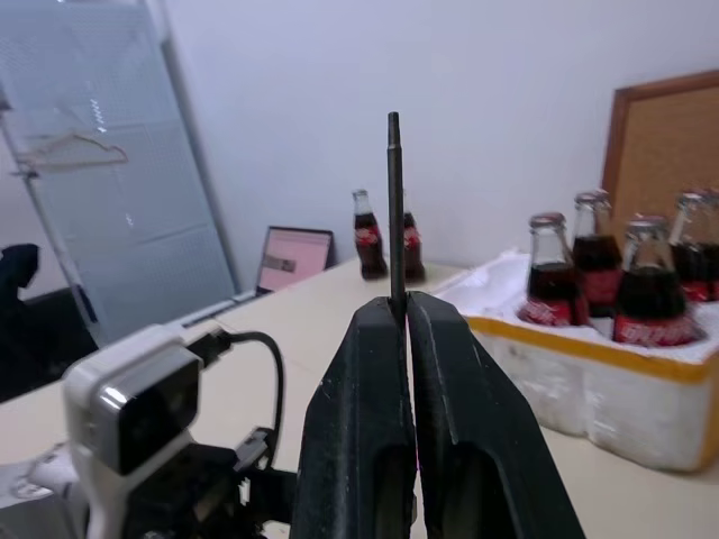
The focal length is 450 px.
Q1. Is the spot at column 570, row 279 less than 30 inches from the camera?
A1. Yes

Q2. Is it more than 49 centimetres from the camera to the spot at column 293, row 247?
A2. Yes

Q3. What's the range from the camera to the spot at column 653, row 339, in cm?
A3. About 32.0 centimetres from the camera.

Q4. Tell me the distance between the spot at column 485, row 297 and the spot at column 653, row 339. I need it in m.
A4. Straight line: 0.173 metres.

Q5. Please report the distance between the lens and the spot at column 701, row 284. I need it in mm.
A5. Maybe 351 millimetres.

